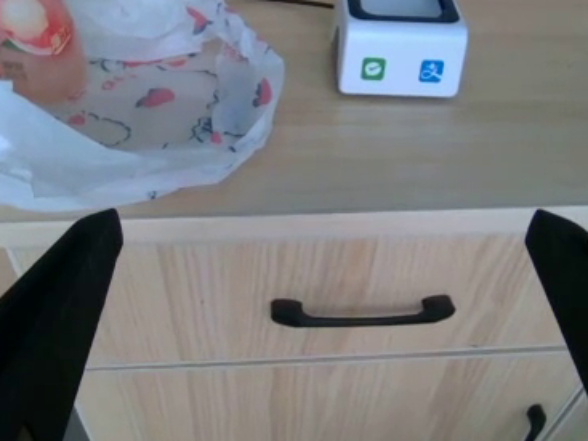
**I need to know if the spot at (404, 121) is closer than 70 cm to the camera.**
yes

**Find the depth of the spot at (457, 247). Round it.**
35 cm

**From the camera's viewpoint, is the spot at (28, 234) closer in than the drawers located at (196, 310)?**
yes

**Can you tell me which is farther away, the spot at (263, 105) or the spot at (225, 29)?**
the spot at (225, 29)

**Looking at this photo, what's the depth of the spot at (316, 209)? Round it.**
32 cm

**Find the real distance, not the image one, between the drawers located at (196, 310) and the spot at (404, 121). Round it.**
21 cm

